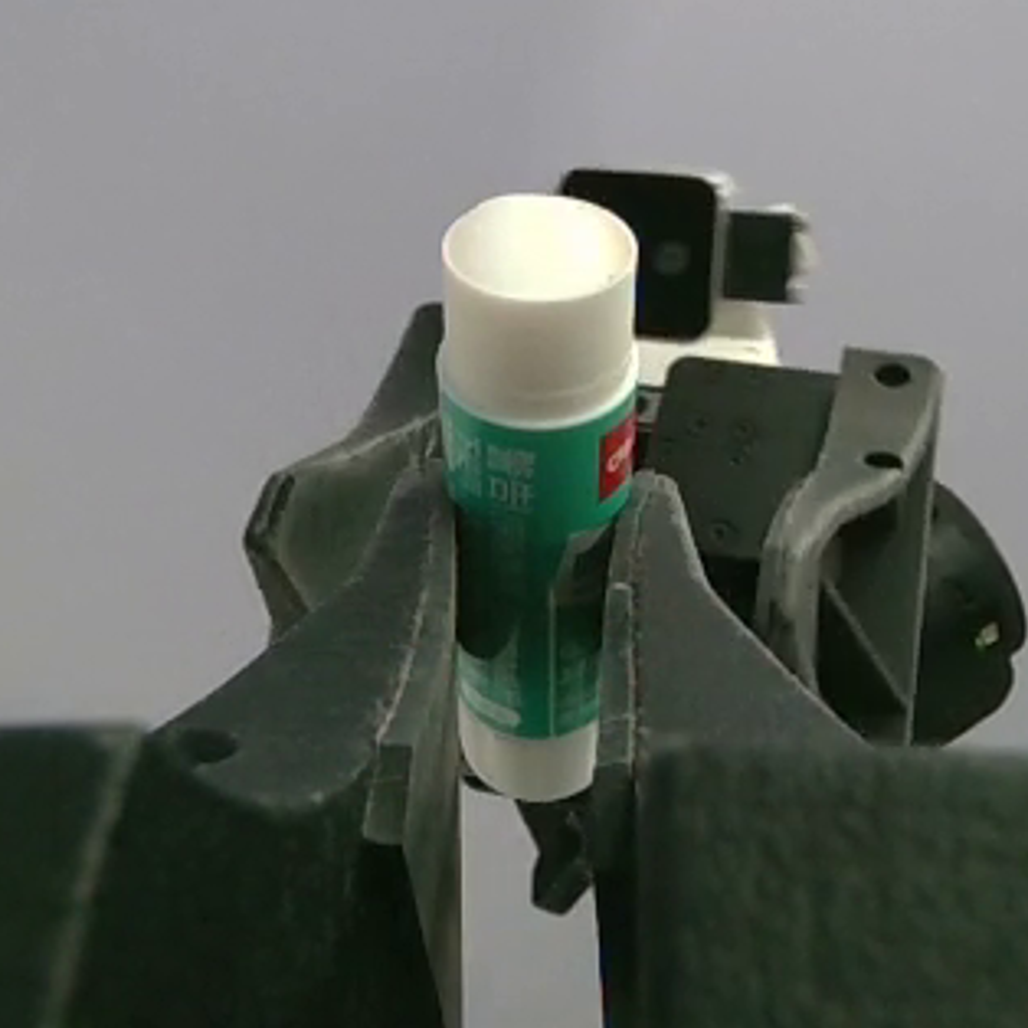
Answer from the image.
the glue stick near (538, 358)_width: 1.7 cm.
